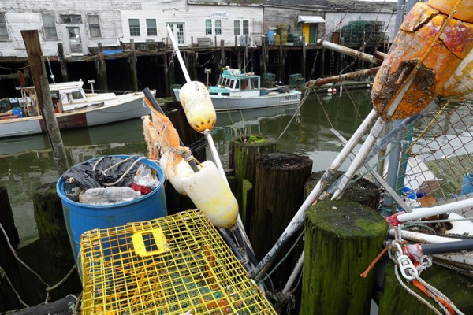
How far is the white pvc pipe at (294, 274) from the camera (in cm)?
263.5
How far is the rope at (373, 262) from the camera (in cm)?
179.3
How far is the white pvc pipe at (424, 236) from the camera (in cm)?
177.4
